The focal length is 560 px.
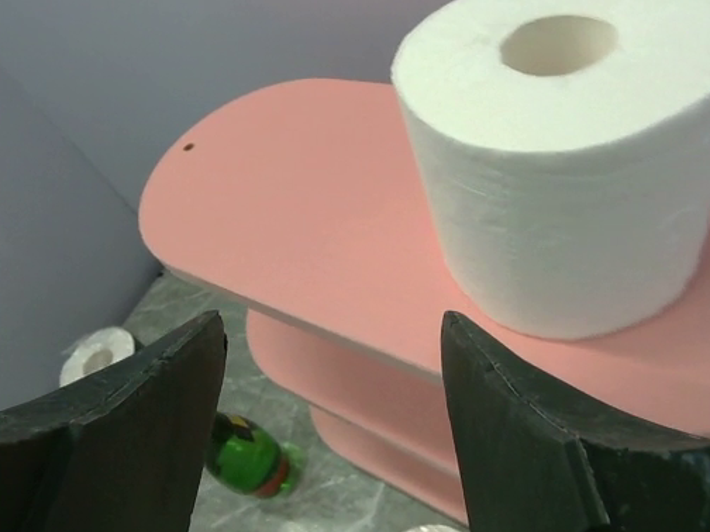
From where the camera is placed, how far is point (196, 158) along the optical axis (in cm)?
38.9

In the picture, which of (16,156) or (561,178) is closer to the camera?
(561,178)

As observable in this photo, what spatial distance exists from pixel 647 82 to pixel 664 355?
10.8cm

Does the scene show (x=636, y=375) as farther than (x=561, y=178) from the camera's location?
Yes

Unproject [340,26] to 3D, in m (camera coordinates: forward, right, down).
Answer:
(0.421, -0.011, -0.185)

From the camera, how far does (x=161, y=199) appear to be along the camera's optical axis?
37.2cm

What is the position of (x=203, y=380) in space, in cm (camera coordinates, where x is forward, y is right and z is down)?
(12.6, -3.5, 2.6)

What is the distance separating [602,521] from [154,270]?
92.6 centimetres

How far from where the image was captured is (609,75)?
165 millimetres

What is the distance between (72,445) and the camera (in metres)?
0.069

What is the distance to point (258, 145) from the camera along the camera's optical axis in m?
0.376

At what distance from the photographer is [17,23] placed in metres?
0.575

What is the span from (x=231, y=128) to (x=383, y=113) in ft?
0.382

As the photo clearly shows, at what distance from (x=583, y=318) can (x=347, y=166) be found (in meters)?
0.171

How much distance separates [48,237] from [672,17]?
0.769 metres

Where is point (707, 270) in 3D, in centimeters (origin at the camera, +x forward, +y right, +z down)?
(22.6, 14.4, 0.2)

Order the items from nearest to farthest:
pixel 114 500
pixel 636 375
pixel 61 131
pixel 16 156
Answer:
pixel 114 500 → pixel 636 375 → pixel 16 156 → pixel 61 131

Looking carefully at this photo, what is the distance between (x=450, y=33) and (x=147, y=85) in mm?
468

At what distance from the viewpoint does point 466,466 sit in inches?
4.44

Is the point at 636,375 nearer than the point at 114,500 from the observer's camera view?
No

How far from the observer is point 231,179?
0.362m

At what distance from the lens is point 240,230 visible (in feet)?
1.077

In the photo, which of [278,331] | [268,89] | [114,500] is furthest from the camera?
[278,331]
